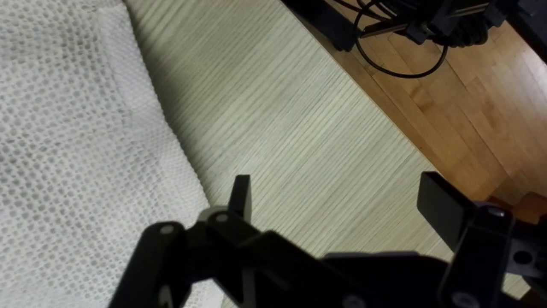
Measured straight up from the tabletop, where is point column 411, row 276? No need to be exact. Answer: 18 cm
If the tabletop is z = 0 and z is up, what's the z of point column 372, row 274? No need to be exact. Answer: 18 cm
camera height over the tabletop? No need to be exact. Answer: 24 cm
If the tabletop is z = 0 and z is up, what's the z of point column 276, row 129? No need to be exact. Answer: 0 cm
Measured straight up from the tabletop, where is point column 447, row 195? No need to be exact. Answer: 14 cm
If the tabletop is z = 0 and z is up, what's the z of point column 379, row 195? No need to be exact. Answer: 0 cm
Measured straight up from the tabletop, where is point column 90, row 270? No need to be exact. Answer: 4 cm
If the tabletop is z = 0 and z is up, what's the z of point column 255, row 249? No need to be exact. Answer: 17 cm
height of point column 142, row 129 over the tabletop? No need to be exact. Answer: 3 cm
